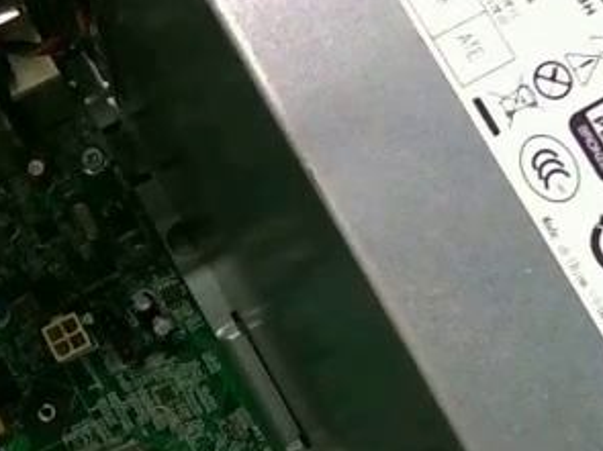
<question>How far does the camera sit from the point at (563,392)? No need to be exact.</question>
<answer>0.09 m.</answer>
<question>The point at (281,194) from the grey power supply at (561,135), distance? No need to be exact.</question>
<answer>0.03 m.</answer>
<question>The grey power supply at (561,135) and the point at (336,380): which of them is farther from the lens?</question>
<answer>The point at (336,380).</answer>
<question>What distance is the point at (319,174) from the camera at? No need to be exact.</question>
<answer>0.09 m.</answer>
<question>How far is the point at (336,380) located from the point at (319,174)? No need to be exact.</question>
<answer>0.06 m.</answer>
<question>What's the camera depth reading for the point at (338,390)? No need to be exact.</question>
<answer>0.14 m.</answer>
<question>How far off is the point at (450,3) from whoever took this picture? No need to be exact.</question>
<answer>0.09 m.</answer>
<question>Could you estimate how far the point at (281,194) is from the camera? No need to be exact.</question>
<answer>0.10 m.</answer>
